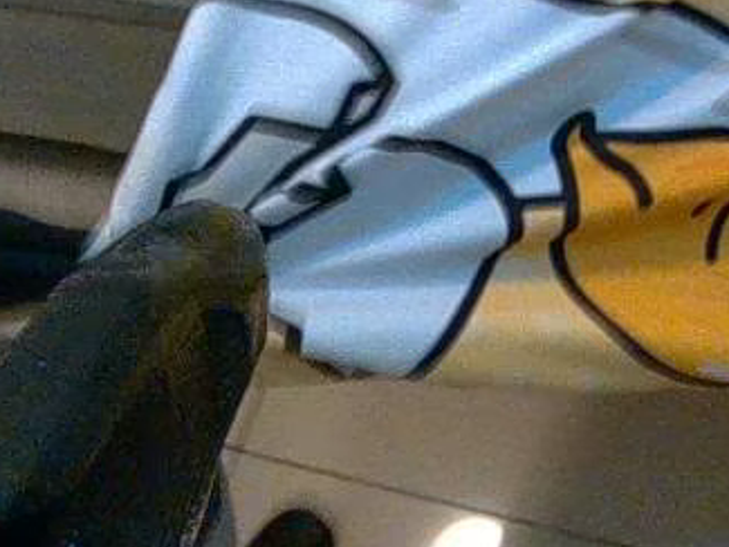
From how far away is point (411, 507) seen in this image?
77.1 centimetres

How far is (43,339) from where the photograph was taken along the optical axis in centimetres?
7.5

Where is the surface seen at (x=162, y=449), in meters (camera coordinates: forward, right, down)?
(0.079, -0.016, 0.014)

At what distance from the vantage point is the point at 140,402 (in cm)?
7.3

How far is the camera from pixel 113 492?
2.79 inches

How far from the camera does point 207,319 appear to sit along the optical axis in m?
0.09

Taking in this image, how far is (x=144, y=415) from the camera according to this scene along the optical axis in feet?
0.24

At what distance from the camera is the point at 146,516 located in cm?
7.8

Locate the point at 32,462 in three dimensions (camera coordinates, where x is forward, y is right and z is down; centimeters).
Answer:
(6.4, -2.1, 1.2)

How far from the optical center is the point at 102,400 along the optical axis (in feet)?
0.23

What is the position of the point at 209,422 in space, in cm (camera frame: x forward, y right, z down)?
(9.3, -1.4, 1.4)

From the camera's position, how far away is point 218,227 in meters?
0.10
